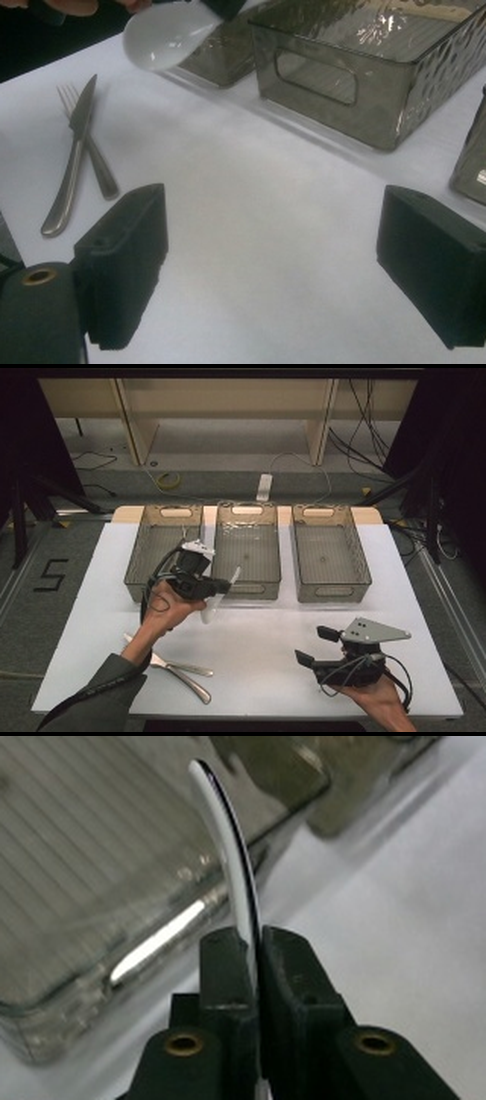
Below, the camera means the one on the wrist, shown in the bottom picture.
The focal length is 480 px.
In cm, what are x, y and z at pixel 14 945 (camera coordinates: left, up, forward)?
(9.9, -1.2, 20.2)

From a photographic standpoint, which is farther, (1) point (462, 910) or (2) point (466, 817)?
(2) point (466, 817)

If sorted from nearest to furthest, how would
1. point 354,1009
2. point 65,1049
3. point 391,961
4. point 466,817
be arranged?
point 65,1049, point 354,1009, point 391,961, point 466,817

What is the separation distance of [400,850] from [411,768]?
0.066m

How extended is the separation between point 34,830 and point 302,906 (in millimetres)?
142

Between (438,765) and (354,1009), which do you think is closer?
(354,1009)

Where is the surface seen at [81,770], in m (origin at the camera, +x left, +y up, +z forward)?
(0.088, 0.080, 0.258)

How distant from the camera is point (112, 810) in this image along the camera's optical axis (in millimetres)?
251

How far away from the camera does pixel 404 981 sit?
10.07 inches

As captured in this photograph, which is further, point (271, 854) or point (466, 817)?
point (466, 817)

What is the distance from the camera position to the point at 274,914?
252mm

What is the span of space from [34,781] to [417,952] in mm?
223

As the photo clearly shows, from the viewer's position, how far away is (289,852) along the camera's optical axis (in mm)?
275

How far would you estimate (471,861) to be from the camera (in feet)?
1.032

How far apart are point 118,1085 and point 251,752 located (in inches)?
6.07

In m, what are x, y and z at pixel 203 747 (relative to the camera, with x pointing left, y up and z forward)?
(0.020, 0.083, 0.237)

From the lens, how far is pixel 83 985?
137 mm

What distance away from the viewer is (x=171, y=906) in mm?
148

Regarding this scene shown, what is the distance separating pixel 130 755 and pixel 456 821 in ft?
0.702

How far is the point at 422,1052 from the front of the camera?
23.8cm

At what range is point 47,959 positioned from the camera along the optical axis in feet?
0.668

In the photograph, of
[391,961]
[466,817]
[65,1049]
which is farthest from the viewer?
[466,817]

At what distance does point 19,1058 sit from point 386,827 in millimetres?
243
